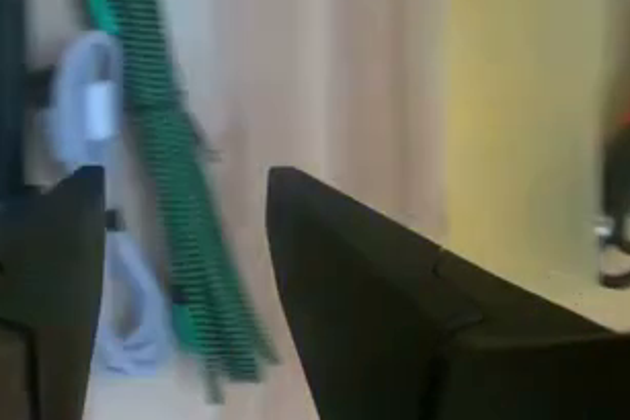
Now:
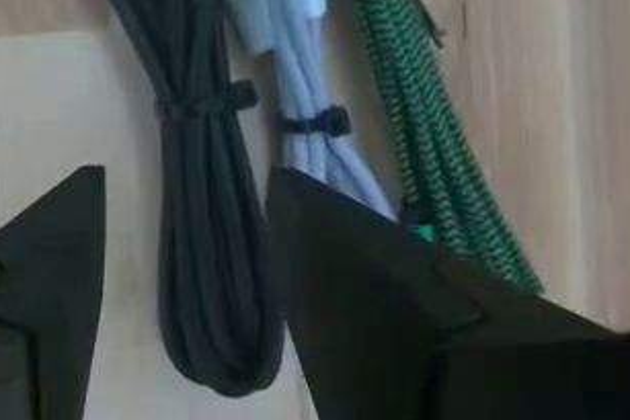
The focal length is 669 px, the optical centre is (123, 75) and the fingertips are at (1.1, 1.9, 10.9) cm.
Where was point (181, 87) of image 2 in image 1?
out of view
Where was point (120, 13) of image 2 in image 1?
out of view
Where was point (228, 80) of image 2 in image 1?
[27, 181]
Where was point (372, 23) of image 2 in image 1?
[152, 144]
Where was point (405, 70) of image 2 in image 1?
[177, 182]
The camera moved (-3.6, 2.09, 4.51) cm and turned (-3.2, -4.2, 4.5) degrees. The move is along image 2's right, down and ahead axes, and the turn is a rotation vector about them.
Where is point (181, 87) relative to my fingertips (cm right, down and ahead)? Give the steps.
In image 1: out of view, so can't triangulate
Depth by eye ≈ 14.8 cm
Right of the camera = (x - centre x) * depth / focal length = (181 - 123) * 14.8 / 669 = 1.3 cm
Down from the camera = (y - centre y) * depth / focal length = (87 - 75) * 14.8 / 669 = 0.3 cm
Offset = (right, down, depth) - fingertips = (1.3, 0.3, 14.8) - (1.1, 1.9, 10.9) = (0.2, -1.6, 3.9) cm
If I closed now, would that point be between the fingertips? no
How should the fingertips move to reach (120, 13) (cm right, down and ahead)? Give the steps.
In image 1: out of view, so can't triangulate
Depth by eye ≈ 15.1 cm
Right of the camera = (x - centre x) * depth / focal length = (120 - 123) * 15.1 / 669 = -0.1 cm
Down from the camera = (y - centre y) * depth / focal length = (13 - 75) * 15.1 / 669 = -1.4 cm
Offset = (right, down, depth) - fingertips = (-0.1, -1.4, 15.1) - (1.1, 1.9, 10.9) = (-1.2, -3.3, 4.2) cm
If I closed now, would that point be between the fingertips? no
